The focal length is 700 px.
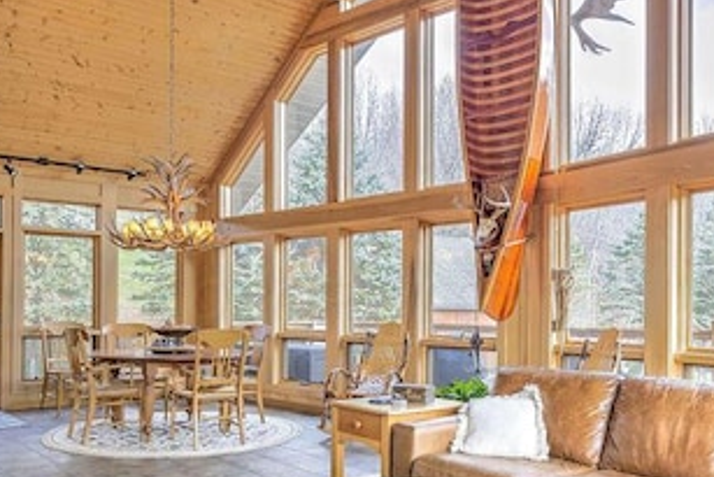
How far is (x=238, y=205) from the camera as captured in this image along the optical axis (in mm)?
9210

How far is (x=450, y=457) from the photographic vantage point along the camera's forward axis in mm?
3454

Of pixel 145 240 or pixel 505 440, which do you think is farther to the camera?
pixel 145 240

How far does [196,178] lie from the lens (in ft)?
30.9

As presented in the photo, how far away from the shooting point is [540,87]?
5294 mm

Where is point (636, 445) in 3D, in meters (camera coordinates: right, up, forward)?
(1.33, -0.99, 3.28)

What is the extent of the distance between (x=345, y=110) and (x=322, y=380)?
3062 mm

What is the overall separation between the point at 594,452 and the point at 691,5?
11.1ft

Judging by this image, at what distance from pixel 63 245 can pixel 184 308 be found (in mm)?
1823

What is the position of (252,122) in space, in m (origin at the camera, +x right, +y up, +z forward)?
(-1.35, 1.46, 8.99)

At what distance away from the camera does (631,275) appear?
5233 millimetres

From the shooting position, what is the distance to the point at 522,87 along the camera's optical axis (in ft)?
17.7

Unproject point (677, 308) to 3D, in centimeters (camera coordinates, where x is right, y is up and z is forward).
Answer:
(222, -50, 486)

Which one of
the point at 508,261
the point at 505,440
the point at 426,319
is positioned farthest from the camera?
the point at 426,319

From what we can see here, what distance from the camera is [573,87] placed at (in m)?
5.77

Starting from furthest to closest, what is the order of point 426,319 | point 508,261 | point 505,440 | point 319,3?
point 319,3 > point 426,319 > point 508,261 > point 505,440

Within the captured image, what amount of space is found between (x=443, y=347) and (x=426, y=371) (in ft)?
0.94

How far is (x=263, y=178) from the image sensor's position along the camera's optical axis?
880 centimetres

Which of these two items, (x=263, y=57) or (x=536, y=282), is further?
(x=263, y=57)

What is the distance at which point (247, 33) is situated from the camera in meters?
8.11

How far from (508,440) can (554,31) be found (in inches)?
144

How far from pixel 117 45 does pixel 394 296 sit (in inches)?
155

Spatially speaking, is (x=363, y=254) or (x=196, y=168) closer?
(x=363, y=254)
